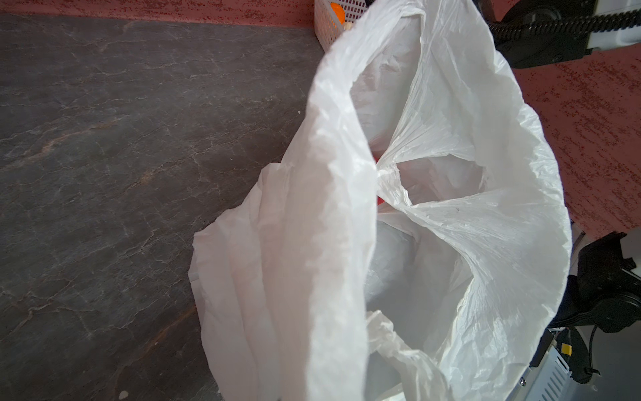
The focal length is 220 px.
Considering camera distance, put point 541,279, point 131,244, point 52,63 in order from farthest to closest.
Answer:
point 52,63 → point 131,244 → point 541,279

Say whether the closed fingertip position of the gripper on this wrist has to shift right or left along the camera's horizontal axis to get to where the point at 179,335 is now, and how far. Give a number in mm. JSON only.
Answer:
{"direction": "left", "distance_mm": 138}

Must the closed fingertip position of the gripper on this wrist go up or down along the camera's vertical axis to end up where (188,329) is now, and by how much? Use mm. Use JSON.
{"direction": "down", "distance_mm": 74}

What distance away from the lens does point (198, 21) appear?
49.0cm

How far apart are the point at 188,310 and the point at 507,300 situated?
0.28m

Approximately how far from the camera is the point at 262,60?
489 mm

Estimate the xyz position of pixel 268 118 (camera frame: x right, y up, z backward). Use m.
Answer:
(-0.090, 0.136, -0.409)

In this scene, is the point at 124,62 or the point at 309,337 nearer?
the point at 309,337

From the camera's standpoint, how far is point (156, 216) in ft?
0.90

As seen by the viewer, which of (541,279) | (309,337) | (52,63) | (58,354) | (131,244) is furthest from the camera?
(52,63)

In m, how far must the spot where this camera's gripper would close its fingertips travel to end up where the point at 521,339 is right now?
0.15

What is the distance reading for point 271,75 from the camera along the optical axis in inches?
18.59

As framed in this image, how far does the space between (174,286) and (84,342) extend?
7.7 centimetres

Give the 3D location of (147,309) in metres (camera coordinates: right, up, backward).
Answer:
(-0.172, -0.105, -0.227)

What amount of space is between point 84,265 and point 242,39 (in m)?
0.49

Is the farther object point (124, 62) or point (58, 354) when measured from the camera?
point (124, 62)

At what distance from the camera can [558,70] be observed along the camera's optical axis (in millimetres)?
495

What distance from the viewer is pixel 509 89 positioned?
145 millimetres

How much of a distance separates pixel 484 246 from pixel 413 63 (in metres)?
0.14

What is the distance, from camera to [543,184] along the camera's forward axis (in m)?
0.15

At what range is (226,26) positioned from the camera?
1.671 ft

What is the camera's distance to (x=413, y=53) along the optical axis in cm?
15.6

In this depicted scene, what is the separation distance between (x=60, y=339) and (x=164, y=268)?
0.09 m

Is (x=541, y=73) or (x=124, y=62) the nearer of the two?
(x=124, y=62)

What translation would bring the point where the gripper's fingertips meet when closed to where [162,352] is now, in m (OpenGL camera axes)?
(-0.149, -0.087, -0.120)

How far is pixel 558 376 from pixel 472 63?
1.447 feet

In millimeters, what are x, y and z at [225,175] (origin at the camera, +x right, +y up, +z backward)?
(-135, 31, -327)
